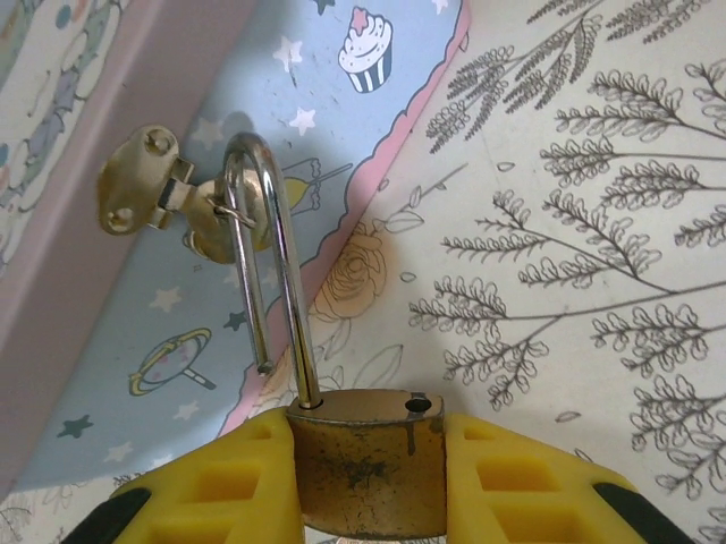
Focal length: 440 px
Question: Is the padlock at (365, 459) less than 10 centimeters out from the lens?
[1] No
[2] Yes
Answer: [2] Yes

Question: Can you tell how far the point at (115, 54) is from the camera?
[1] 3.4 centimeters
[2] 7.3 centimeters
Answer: [2] 7.3 centimeters

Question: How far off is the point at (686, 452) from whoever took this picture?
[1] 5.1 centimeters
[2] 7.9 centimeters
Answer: [2] 7.9 centimeters

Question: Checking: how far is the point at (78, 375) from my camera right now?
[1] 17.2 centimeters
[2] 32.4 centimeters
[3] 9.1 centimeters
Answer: [3] 9.1 centimeters

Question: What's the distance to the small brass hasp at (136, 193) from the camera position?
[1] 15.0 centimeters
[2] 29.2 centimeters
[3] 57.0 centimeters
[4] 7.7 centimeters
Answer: [4] 7.7 centimeters

